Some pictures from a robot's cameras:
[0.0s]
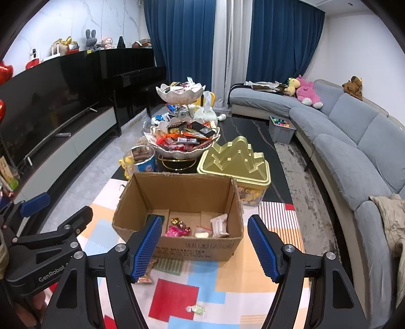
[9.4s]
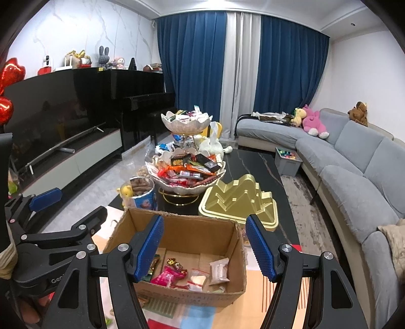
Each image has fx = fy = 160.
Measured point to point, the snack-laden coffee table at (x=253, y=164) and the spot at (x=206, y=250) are 0.62 m apart.
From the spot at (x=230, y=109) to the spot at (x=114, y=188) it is 2.05 m.
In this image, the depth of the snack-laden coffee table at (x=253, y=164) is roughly 0.85 m.
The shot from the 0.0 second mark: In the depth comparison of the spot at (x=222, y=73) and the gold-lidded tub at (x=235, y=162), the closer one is the gold-lidded tub at (x=235, y=162).
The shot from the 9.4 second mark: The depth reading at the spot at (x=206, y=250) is 0.35 m.
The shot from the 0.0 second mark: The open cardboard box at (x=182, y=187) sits 0.37 m from the camera.
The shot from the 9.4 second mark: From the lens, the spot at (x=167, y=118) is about 0.54 m away.
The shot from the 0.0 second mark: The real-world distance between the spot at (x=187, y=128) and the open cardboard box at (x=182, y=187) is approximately 0.31 m.
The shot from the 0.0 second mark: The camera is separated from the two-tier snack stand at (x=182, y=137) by 0.53 m.
